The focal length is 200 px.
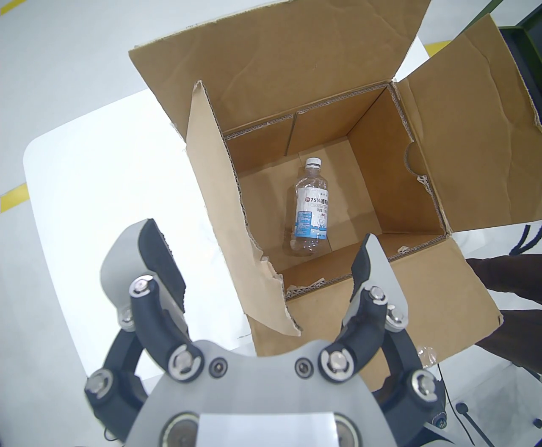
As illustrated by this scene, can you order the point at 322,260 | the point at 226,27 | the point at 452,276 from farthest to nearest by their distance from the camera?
the point at 322,260 > the point at 452,276 > the point at 226,27

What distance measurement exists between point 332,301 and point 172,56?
0.991 ft

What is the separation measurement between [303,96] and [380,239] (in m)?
0.286

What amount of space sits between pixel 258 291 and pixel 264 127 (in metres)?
0.220

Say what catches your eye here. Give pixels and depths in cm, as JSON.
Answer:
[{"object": "brown cardboard box", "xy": [339, 63], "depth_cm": 22.6}, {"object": "blue-and-white label", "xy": [312, 211], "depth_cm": 35.7}]

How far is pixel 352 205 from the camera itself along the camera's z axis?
0.420m

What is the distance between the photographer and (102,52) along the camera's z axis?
1.048 metres

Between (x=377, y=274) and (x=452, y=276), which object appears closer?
(x=377, y=274)

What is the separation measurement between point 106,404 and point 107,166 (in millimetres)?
495

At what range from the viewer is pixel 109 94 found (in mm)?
1037

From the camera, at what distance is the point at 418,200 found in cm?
29.7

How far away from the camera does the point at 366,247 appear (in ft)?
0.358

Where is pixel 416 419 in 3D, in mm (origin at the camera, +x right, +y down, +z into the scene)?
(48, 61, 57)

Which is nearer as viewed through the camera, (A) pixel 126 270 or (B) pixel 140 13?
(A) pixel 126 270

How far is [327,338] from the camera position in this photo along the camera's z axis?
0.229 meters

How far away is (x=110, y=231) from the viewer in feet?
1.366

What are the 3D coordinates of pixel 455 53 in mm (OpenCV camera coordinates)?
(221, -198, 203)

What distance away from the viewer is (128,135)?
0.424 metres
